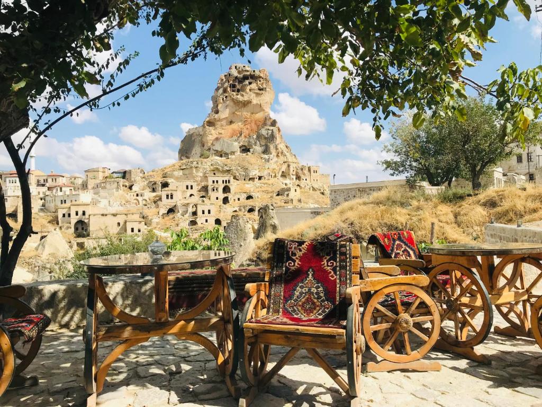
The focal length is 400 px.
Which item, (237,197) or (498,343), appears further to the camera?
(237,197)

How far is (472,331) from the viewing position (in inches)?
183

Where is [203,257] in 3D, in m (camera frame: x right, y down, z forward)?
(-0.55, 0.44, 3.27)

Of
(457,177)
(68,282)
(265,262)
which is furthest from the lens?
(457,177)

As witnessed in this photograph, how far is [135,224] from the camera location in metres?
49.7

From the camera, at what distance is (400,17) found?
2475 millimetres

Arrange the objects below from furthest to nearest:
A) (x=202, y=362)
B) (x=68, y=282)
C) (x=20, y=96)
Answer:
(x=68, y=282) > (x=202, y=362) > (x=20, y=96)

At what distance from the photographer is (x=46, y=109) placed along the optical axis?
5.42 m

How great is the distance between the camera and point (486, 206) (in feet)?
54.0

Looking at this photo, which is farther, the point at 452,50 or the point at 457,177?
the point at 457,177

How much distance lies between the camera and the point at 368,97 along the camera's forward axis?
4.30m

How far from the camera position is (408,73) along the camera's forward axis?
381cm

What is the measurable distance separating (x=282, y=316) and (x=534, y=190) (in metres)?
16.1

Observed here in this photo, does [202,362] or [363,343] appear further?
[202,362]

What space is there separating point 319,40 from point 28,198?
3.84m

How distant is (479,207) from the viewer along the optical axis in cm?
1616

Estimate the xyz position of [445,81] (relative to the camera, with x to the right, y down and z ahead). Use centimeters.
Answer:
(130, -90, 299)

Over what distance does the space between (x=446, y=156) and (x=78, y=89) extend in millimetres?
21404

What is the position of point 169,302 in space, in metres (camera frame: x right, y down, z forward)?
(-1.25, 1.21, 4.93)

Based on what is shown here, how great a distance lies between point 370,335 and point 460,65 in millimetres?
2415

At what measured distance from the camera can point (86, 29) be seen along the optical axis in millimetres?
2721

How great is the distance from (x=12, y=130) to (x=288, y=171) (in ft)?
245

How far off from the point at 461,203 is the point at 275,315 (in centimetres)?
1645
